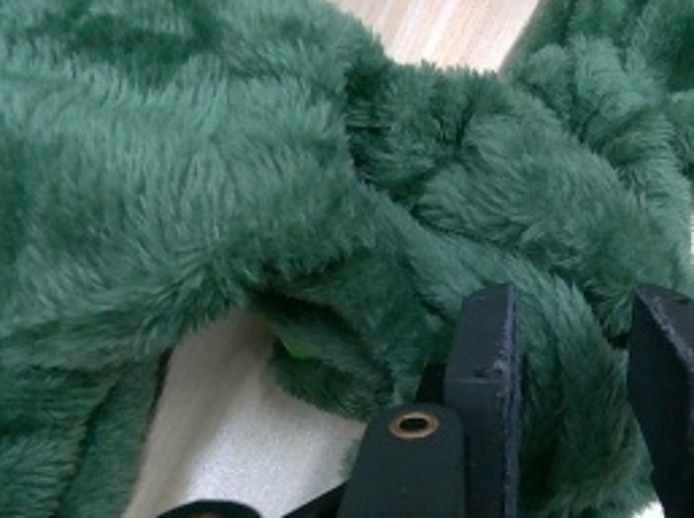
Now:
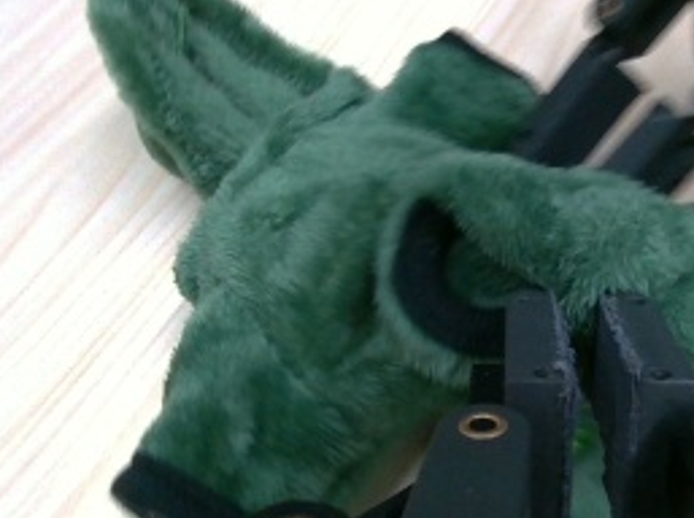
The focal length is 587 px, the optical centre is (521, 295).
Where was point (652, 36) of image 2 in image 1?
moved
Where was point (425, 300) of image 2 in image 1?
moved
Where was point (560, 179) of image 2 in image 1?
moved
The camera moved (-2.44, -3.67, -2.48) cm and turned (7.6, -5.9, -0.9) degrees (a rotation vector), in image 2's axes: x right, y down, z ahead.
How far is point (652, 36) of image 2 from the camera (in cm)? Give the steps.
In image 1: it moved, so can't triangulate
Estimated depth ≈ 15.6 cm
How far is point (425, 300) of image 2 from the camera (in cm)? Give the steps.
In image 1: it moved, so can't triangulate
Estimated depth ≈ 12.4 cm
